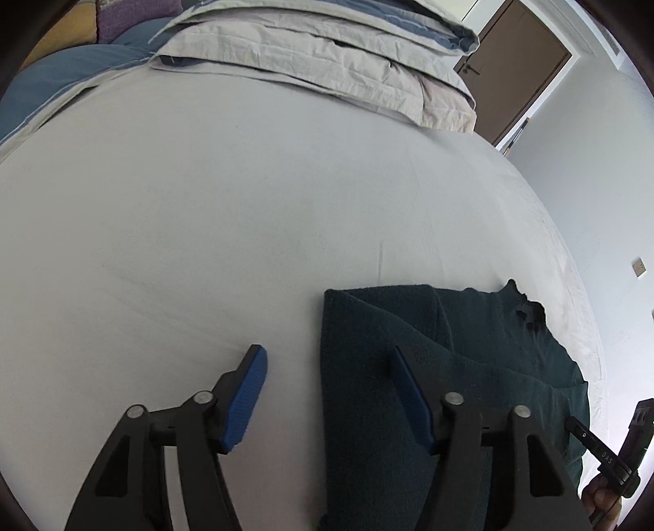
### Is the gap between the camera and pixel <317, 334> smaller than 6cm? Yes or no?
No

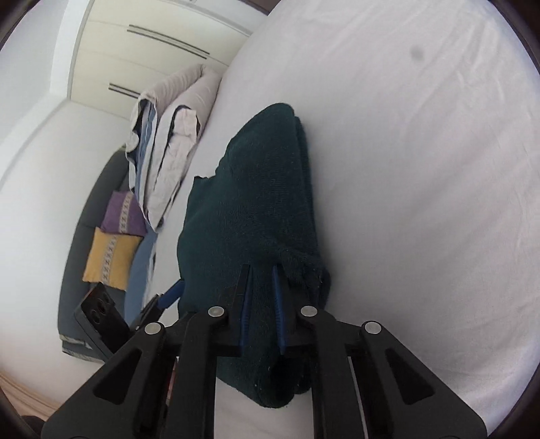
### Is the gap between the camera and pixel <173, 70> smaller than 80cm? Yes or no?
No

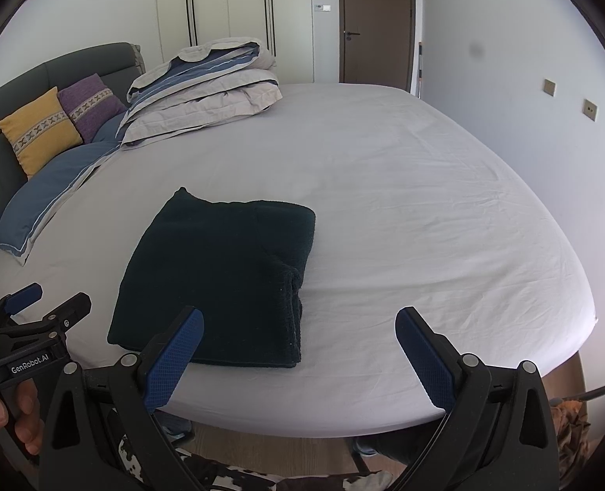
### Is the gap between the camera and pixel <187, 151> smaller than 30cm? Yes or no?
No

